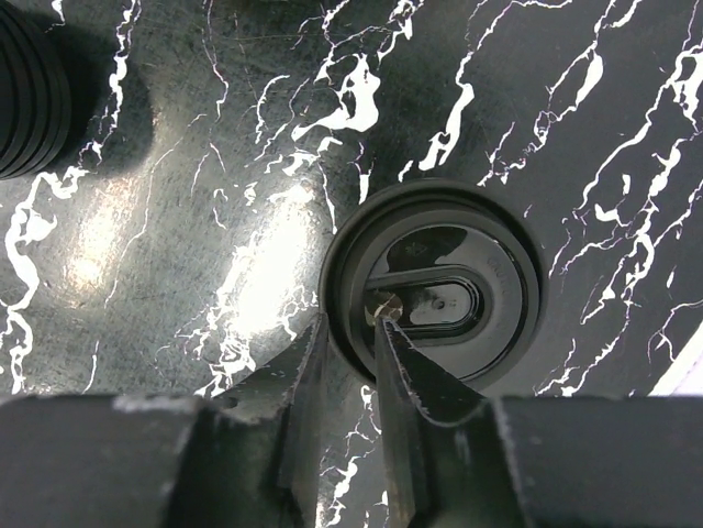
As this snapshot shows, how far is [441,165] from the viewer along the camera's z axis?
0.247 meters

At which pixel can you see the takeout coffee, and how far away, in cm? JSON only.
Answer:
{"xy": [461, 237], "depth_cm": 15.3}

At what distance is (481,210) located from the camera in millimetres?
156

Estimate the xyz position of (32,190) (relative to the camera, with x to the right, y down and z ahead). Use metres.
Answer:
(-0.185, -0.044, 0.243)

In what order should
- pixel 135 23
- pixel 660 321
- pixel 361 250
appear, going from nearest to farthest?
pixel 361 250
pixel 135 23
pixel 660 321

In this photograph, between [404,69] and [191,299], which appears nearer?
[404,69]

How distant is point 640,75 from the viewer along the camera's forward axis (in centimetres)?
23.9

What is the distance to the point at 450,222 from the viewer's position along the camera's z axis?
5.95 inches

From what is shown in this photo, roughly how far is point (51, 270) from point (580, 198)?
0.319 metres

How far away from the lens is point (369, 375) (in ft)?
0.535

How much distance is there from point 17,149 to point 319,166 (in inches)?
5.66

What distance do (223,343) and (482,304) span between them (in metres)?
0.174

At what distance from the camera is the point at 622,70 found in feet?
0.782

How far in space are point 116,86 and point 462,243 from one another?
20.7cm

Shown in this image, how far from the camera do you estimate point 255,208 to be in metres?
0.250

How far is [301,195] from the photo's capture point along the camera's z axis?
249 millimetres

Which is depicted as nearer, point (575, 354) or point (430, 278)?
point (430, 278)

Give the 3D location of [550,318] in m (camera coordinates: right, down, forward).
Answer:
(0.124, 0.031, 0.271)
